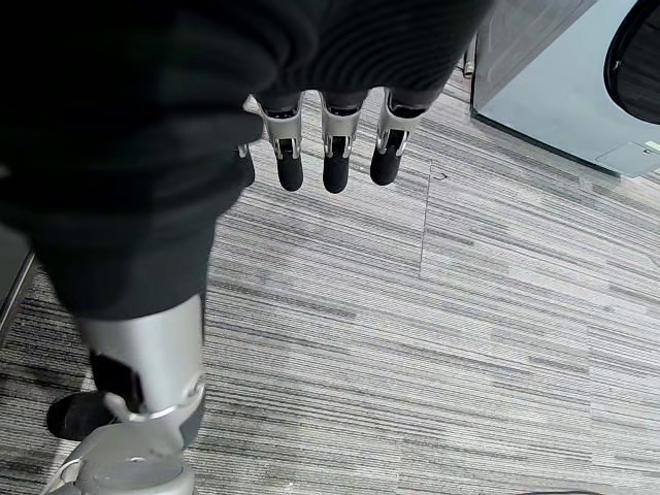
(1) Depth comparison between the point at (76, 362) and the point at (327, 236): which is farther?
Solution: The point at (327, 236).
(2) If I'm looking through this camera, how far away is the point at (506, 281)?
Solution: 767 mm.
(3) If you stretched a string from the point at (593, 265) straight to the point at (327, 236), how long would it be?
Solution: 732 mm.
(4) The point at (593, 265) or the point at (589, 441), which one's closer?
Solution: The point at (589, 441).
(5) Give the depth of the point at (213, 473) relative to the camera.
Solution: 517 mm.
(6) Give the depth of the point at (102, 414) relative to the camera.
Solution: 495 mm.
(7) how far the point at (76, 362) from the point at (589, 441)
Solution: 1035 mm.
